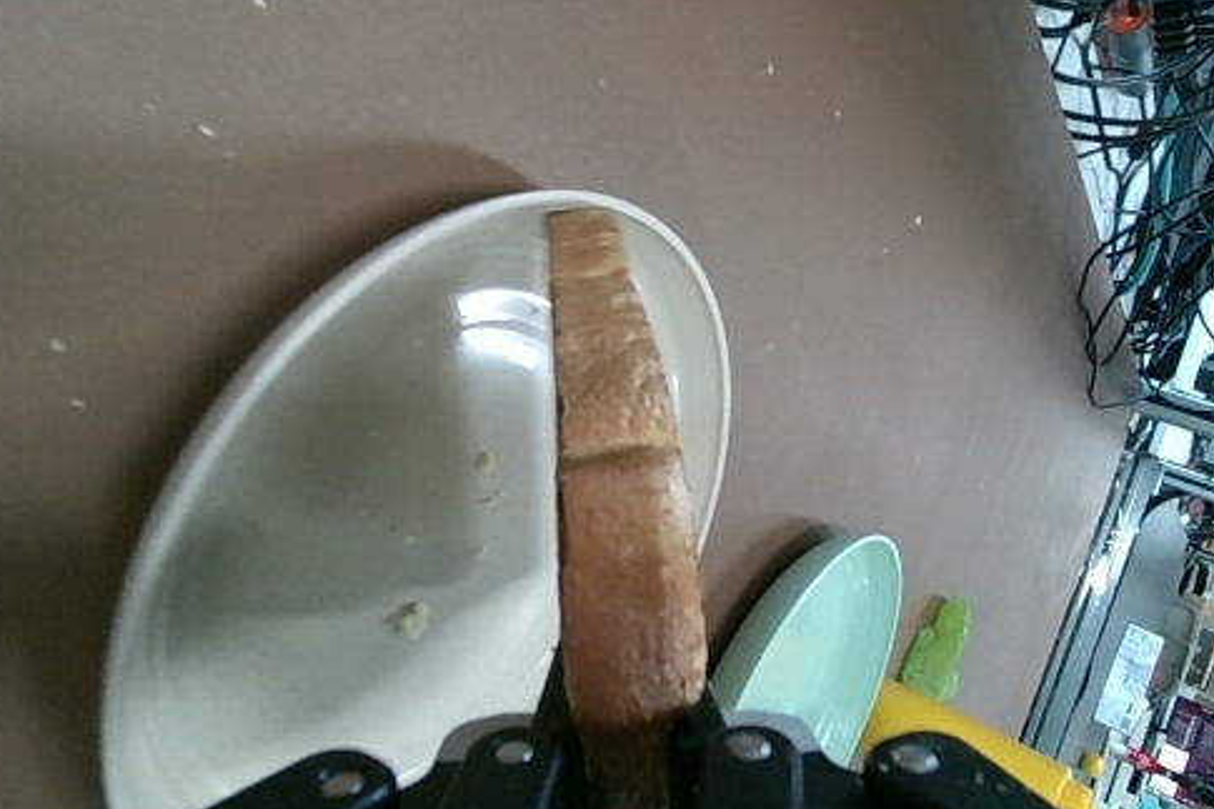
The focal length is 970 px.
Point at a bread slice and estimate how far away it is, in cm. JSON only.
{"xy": [624, 522], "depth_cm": 12.4}
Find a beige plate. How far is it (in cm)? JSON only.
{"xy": [334, 572], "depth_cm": 22.7}
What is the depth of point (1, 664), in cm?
17.7
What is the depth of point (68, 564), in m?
0.182
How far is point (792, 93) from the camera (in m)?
0.351
